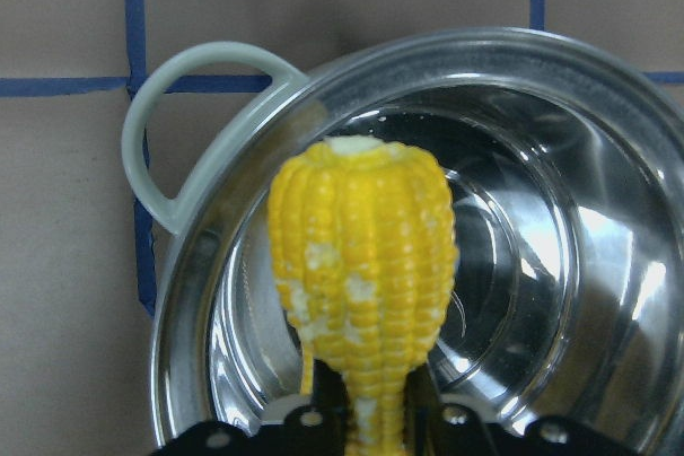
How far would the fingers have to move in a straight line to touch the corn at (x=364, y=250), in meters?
0.051 meters away.
